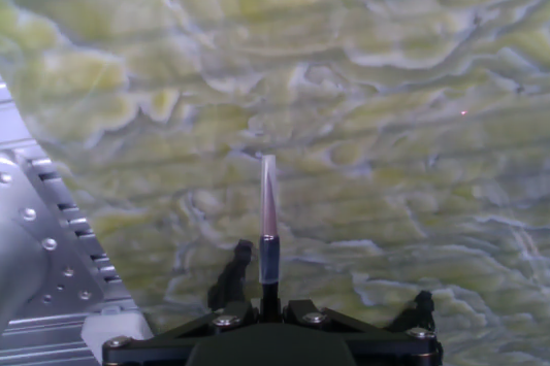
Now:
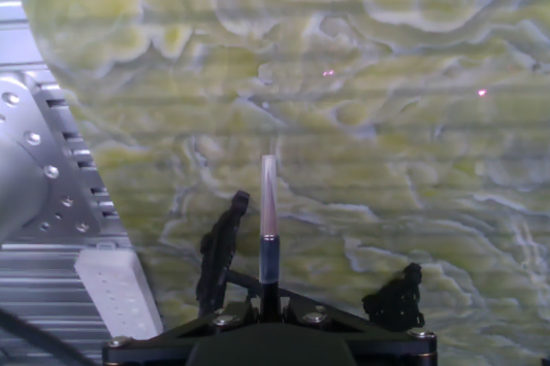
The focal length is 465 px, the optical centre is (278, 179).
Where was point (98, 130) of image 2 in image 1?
[93, 198]
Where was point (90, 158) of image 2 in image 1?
[87, 226]
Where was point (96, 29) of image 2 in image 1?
[83, 102]
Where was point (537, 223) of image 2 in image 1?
[540, 237]
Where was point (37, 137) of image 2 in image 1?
[32, 212]
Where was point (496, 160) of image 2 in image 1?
[493, 181]
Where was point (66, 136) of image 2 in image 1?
[61, 207]
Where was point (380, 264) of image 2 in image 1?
[390, 295]
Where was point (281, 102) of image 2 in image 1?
[274, 150]
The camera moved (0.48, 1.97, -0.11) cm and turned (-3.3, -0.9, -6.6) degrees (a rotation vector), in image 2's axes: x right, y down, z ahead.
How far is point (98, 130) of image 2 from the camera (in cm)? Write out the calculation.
In image 1: (93, 198)
Lens distortion: small
Without the rotation = (93, 198) rotated by (3.3, 0.9, 6.6) degrees = (102, 150)
Shift in y = 150 − 130 = 20 px
Pixels from centre = 150 − 179 = -29 px
Depth = (focal length × move down − pixels from centre × move ahead) / shift = (465 × 1.97 − (-29) × (-0.11)) / 20 = (916.05 − 3.19) / 20 = 912.86 / 20 = 45.6 cm
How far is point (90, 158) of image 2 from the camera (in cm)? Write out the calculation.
In image 1: (87, 226)
Lens distortion: small
Without the rotation = (87, 226) rotated by (3.3, 0.9, 6.6) degrees = (93, 177)
Shift in y = 177 − 158 = 19 px
Pixels from centre = 177 − 179 = -2 px
Depth = (focal length × move down − pixels from centre × move ahead) / shift = (465 × 1.97 − (-2) × (-0.11)) / 19 = (916.05 − 0.22) / 19 = 915.83 / 19 = 48.2 cm
